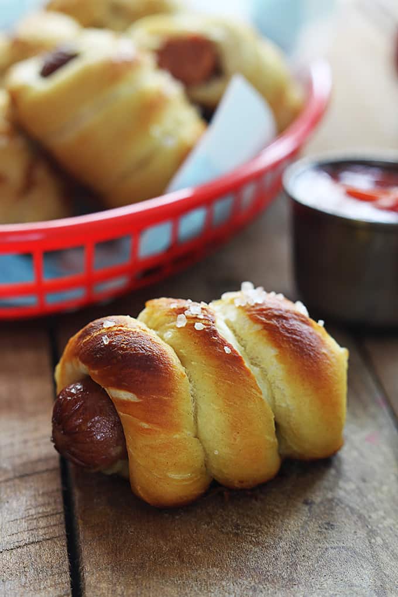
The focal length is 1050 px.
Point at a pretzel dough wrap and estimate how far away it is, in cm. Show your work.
Pixel: (108, 117)
Edge pixels: (19, 64), (181, 160)
Size in the image = sqrt((181 - 19)^2 + (160 - 64)^2) = 188 px
True size: about 6.6 cm
Distance = focal length * true size / size in the image = 1050 * 6.6 / 188 = 36.9 cm
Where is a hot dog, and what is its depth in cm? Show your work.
Pixel: (88, 426)
Edge pixels: (71, 384), (104, 468)
Size in the image = sqrt((104 - 71)^2 + (468 - 384)^2) = 90 px
True size: about 2.3 cm
Distance = focal length * true size / size in the image = 1050 * 2.3 / 90 = 26.8 cm
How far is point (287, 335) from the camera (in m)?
0.281
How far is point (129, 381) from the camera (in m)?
0.266
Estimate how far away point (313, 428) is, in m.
0.283
